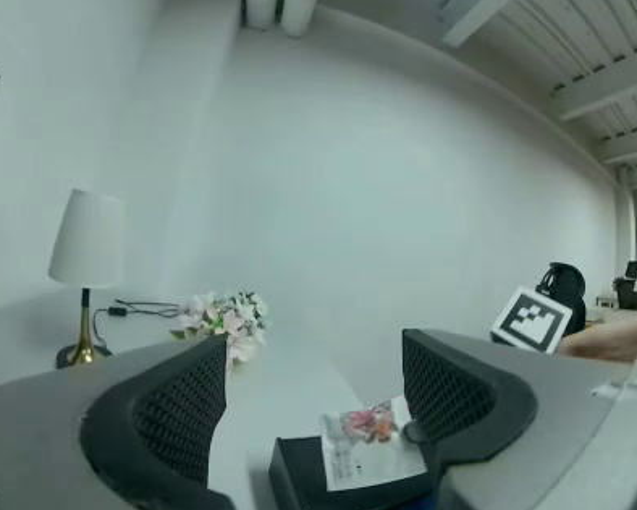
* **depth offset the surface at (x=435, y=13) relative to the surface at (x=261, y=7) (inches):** 10.3
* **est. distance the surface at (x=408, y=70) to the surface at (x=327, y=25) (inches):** 23.6
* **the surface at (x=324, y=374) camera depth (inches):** 25.6
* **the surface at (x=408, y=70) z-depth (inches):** 49.0
